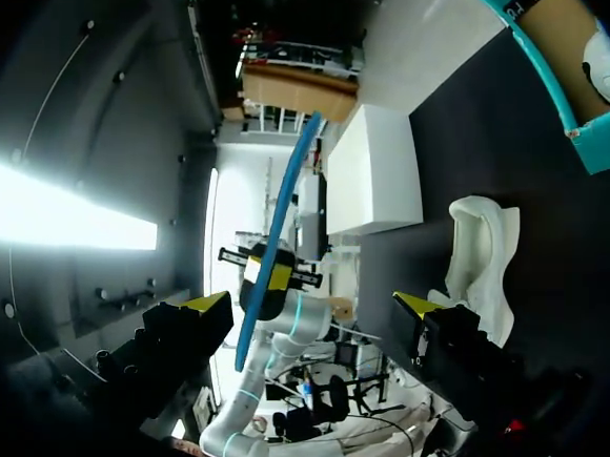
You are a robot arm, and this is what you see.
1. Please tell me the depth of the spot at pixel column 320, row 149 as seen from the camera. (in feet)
Its depth is about 16.9 feet.
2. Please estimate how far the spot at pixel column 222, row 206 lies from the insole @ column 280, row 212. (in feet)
Close to 16.3 feet.
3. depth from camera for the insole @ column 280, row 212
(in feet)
Somewhere near 0.6 feet.
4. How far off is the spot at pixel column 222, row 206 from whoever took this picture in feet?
Estimated at 15.6 feet.
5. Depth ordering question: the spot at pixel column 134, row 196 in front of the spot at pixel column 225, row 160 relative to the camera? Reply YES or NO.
YES.
